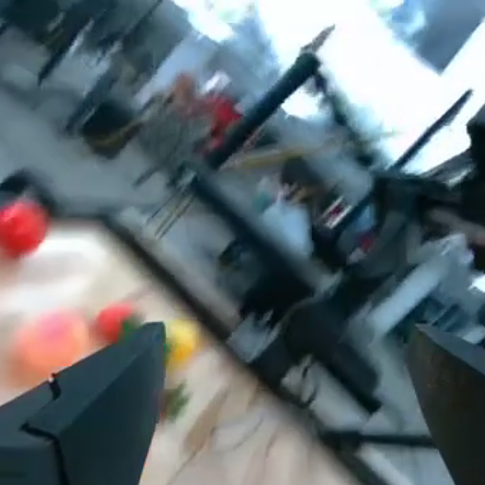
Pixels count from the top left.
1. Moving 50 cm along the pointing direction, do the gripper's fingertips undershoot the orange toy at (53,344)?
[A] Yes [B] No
B
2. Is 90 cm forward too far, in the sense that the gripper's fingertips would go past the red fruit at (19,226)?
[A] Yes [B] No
A
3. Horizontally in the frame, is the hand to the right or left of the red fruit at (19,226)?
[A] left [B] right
B
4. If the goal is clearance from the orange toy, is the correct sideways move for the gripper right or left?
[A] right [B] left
A
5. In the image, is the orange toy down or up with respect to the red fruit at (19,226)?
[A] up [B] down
B
